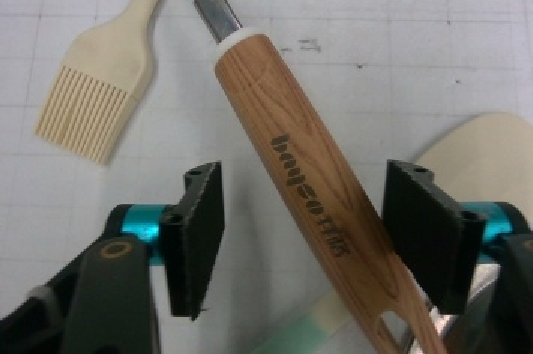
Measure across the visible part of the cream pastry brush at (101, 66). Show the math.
Actual span ~ 3.3 cm
Edge pixels: (68, 50), (146, 88)
Apparent span = sqrt((146 - 68)**2 + (88 - 50)**2) = 87 px
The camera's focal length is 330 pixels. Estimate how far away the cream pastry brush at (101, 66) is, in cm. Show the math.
Distance from the camera = focal length * actual span / apparent span = 330 * 3.3 / 87 = 12.5 cm
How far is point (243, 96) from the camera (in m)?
0.098
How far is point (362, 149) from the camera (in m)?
0.122
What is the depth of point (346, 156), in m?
0.121
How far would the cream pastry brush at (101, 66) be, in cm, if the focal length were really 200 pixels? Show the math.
Distance from the camera = focal length * actual span / apparent span = 200 * 3.3 / 87 = 7.6 cm
